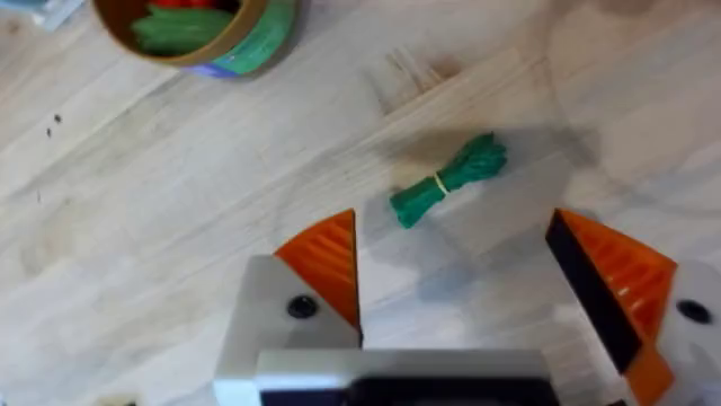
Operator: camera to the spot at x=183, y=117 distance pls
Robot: About 397 millimeters from the camera.
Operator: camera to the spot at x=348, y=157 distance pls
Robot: About 359 millimeters from the camera.
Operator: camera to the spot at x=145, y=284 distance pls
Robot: About 420 millimeters from the camera.
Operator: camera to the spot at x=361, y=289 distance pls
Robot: About 364 millimeters from the camera.
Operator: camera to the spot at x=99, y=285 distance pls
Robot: About 435 millimeters from the camera.
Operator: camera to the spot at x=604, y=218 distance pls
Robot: About 313 millimeters from the camera.
